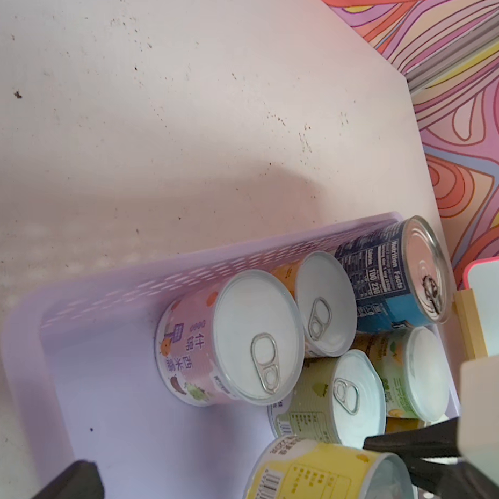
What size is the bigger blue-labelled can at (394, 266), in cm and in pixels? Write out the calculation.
Real size: about 7.6 cm
Edge pixels: (382, 228), (413, 326)
Size in pixels = sqrt((413 - 382)^2 + (326 - 228)^2) = 103 px
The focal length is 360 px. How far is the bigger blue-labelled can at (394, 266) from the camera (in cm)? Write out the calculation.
Distance from the camera = focal length * real size / size in pixels = 360 * 7.6 / 103 = 26.6 cm
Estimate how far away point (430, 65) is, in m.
0.775
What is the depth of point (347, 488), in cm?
17.0
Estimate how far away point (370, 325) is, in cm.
30.2
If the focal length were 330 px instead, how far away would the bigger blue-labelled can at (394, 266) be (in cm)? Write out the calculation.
Distance from the camera = focal length * real size / size in pixels = 330 * 7.6 / 103 = 24.3 cm
